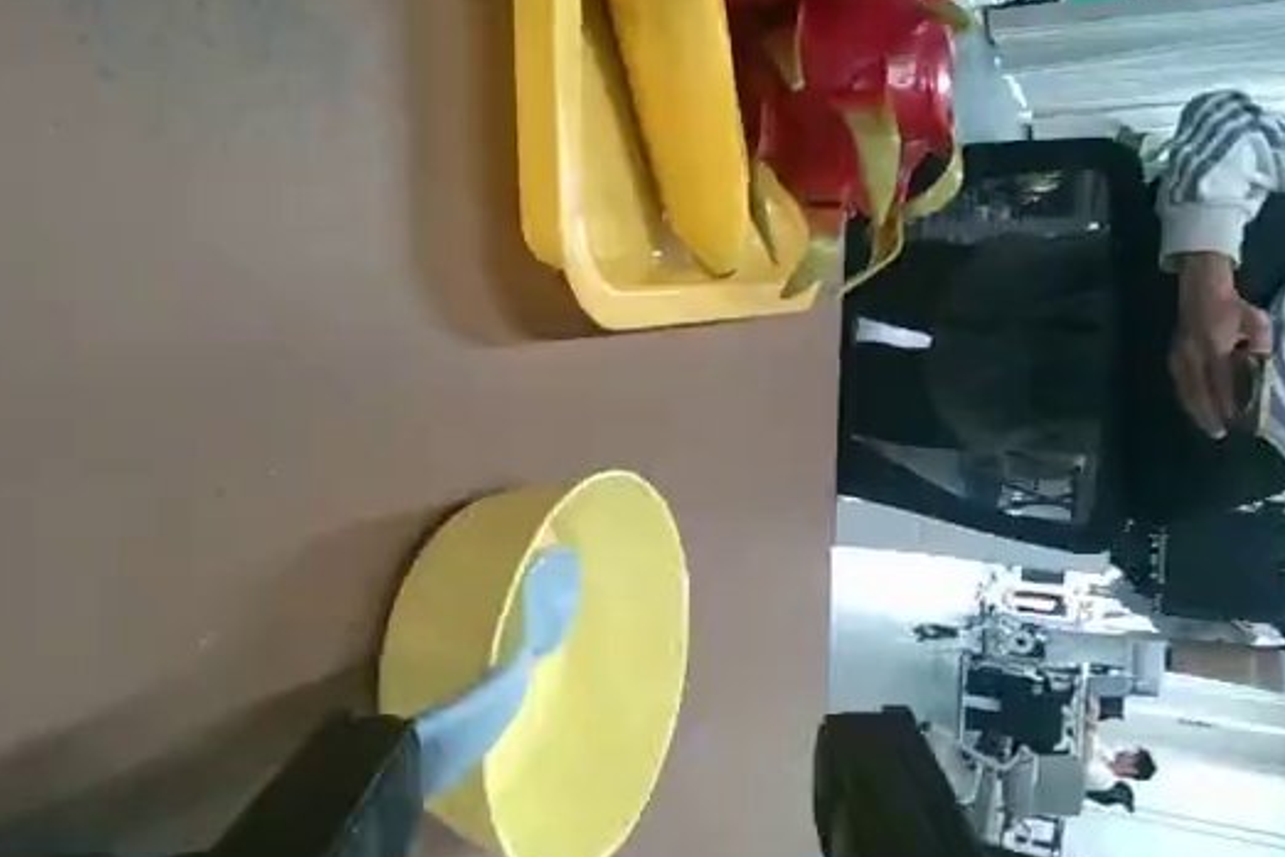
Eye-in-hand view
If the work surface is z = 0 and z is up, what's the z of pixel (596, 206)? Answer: roughly 0 millimetres
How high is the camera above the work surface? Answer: roughly 181 millimetres
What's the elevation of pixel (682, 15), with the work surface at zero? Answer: roughly 40 millimetres
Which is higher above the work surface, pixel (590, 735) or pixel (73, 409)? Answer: pixel (590, 735)
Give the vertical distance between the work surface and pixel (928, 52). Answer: roughly 103 millimetres
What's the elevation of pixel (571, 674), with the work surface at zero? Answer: roughly 18 millimetres
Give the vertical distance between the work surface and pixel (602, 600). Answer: roughly 25 millimetres
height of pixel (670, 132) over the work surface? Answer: roughly 24 millimetres
